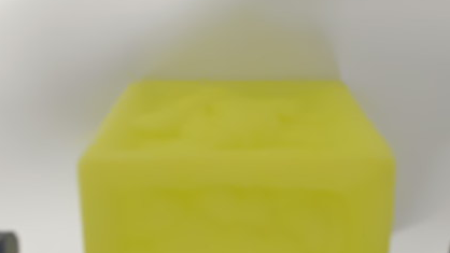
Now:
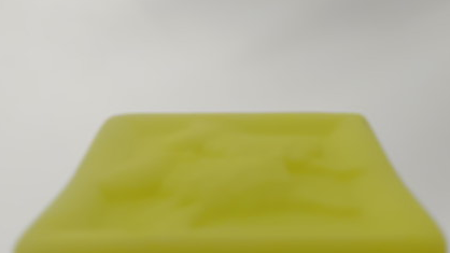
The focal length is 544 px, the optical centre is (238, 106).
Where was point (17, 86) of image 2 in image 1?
out of view
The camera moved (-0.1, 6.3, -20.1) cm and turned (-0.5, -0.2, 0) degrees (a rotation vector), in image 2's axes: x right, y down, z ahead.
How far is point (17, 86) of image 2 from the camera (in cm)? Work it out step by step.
Match in image 1: out of view, so can't triangulate
Depth ~ 35.9 cm
